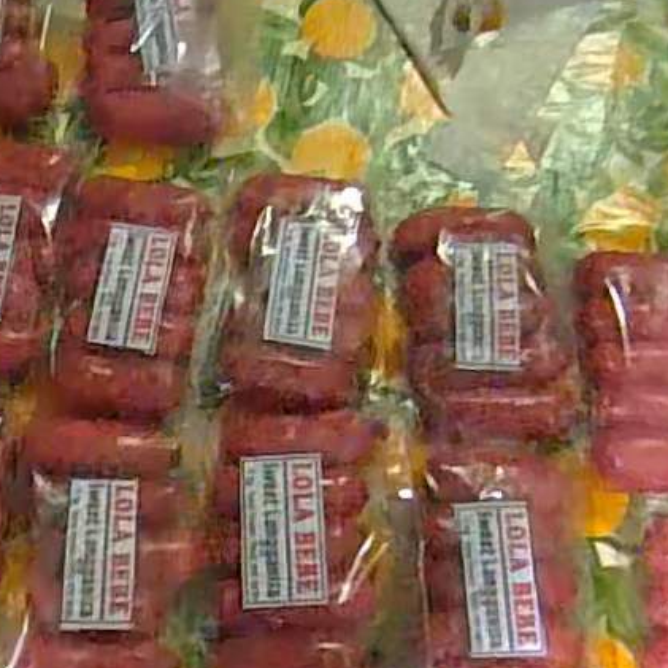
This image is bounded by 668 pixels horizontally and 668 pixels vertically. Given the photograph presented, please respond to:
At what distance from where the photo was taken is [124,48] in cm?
53.4

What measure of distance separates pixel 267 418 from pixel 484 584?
5.22 inches

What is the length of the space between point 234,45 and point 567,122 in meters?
0.208

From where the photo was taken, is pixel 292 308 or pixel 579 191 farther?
pixel 579 191

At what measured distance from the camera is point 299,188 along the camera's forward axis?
0.524 m

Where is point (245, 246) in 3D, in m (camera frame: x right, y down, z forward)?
(-0.049, -0.048, 0.509)

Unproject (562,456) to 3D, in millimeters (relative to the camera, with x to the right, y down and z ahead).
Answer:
(116, 62, 495)

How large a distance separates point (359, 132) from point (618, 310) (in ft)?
0.596

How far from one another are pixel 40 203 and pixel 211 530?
0.658 feet

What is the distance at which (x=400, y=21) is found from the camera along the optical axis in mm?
585

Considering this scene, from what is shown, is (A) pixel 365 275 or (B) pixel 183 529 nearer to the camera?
(B) pixel 183 529

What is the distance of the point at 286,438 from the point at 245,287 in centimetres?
8.4

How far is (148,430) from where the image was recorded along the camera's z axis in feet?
1.573

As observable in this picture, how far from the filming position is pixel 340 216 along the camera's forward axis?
20.37 inches

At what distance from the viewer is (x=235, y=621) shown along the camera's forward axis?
45.4 centimetres

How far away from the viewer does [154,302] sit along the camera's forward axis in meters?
0.491

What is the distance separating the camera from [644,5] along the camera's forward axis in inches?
23.74

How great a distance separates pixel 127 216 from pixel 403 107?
185 millimetres

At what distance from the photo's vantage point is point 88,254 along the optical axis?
49.8 cm

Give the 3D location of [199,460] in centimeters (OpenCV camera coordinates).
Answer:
(-6.9, 6.4, 47.6)

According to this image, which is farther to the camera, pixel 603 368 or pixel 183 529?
pixel 603 368
